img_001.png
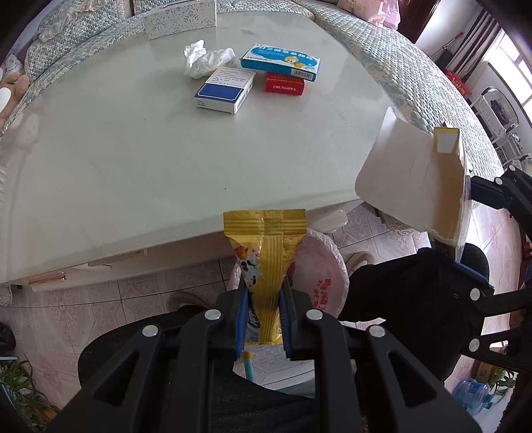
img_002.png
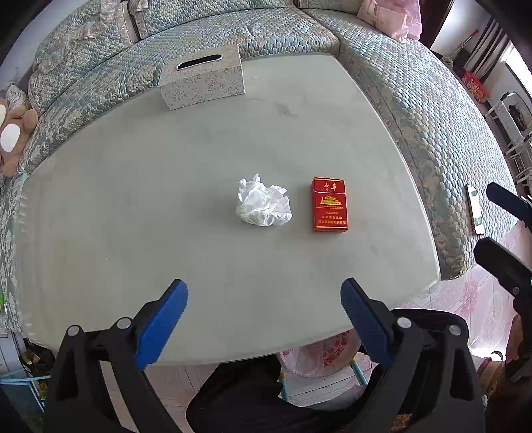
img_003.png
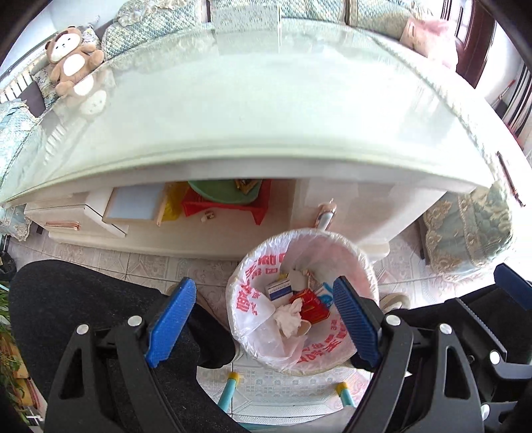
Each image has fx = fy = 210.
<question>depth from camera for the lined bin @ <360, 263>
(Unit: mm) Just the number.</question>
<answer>319</answer>
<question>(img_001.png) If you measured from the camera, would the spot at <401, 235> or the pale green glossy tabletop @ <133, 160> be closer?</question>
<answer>pale green glossy tabletop @ <133, 160></answer>
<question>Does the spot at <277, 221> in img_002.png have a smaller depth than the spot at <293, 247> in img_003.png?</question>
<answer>Yes</answer>
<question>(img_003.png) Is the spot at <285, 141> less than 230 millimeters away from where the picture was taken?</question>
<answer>Yes</answer>
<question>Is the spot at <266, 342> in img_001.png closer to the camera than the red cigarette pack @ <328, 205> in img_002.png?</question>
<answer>Yes</answer>
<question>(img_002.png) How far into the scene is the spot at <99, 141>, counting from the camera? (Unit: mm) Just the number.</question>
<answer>390</answer>
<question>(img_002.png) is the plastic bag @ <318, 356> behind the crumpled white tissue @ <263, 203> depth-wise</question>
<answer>Yes</answer>
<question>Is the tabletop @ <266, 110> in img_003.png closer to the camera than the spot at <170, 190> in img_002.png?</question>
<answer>Yes</answer>
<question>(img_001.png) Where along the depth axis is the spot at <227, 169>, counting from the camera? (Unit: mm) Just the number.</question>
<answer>216</answer>
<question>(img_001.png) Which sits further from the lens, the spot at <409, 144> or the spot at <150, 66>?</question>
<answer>spot at <150, 66></answer>
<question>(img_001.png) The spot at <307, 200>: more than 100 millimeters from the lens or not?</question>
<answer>Yes</answer>
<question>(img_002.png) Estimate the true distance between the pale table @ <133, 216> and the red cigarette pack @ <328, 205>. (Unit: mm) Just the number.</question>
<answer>359</answer>
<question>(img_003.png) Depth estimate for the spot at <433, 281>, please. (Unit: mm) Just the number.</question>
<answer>507</answer>
